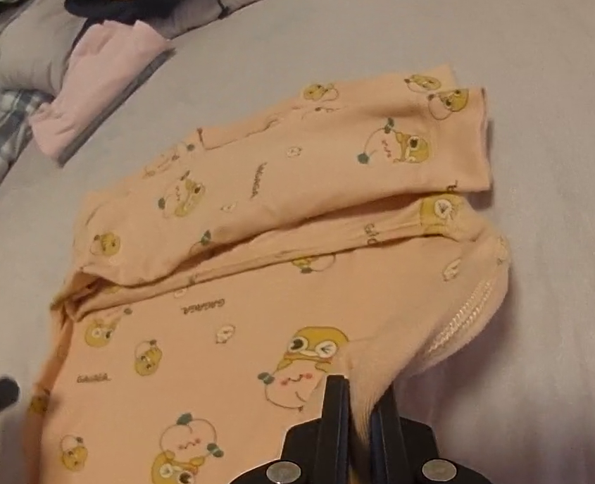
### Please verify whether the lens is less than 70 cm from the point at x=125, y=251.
yes

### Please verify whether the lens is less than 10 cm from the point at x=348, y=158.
no

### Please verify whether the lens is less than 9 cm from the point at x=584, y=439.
no

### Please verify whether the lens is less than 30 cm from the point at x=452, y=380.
yes

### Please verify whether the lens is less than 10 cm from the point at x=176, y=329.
no

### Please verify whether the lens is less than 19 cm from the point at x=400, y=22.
no

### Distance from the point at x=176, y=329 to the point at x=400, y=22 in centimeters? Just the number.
34.1

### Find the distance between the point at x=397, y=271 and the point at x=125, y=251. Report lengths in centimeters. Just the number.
21.1

